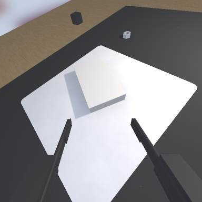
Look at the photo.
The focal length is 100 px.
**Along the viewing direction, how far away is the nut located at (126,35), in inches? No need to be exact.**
18

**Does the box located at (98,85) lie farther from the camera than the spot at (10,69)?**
No

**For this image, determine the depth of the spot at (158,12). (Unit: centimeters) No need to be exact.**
59

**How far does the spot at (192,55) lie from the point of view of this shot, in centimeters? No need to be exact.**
38

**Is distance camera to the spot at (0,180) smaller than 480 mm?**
Yes

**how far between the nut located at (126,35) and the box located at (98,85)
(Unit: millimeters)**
332

